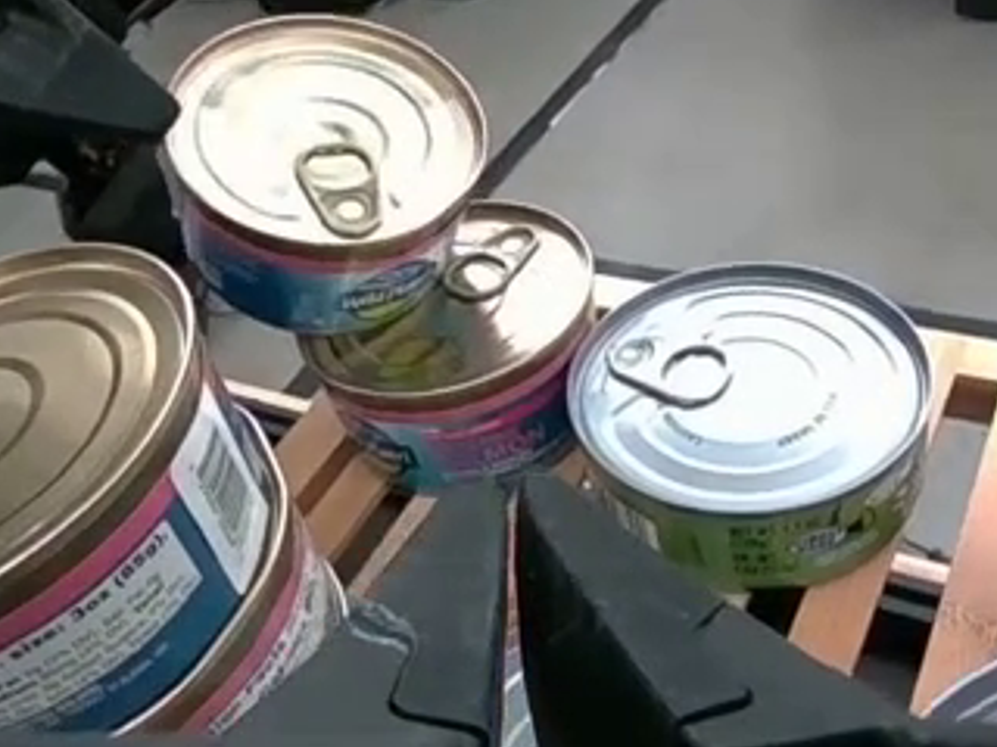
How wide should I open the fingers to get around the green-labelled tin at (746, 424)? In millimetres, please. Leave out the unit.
80
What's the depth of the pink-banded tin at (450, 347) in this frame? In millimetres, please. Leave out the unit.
266
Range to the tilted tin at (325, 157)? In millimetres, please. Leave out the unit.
255
